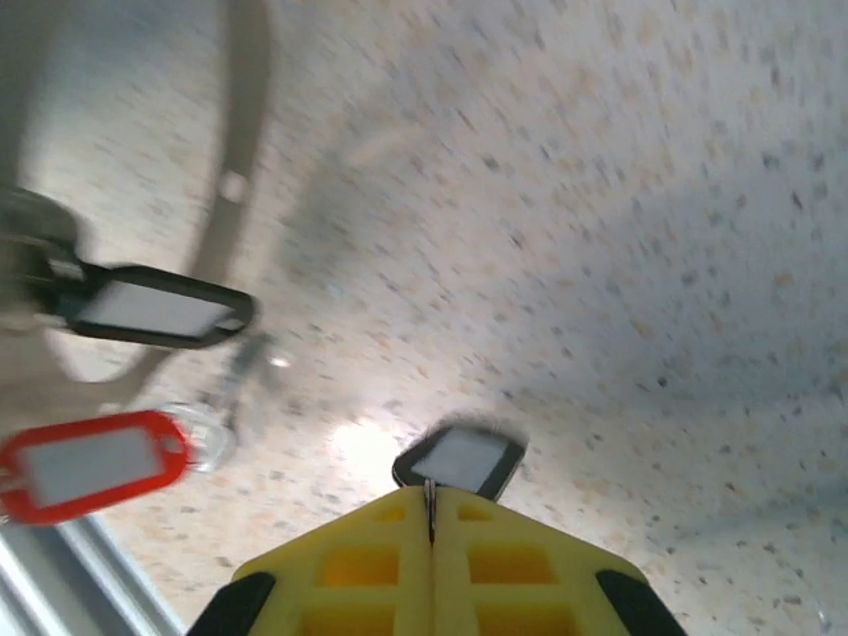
Input: What offset, measured in the gripper's frame, separates the fingertips from the black-tagged key at (159, 308)?
Output: Left 6.6 cm, up 2.0 cm, forward 4.5 cm
Input: My fingers vs the black tag at (460, 457): how far apart, left to right?
Output: Right 0.8 cm
Input: How far must I push the gripper forward so the fingertips line up with the black tag at (460, 457)?
Output: 4.0 cm
Input: Fingertips: closer than 5 cm to the red-tagged key at (90, 464)? Answer yes or no.
Output: No
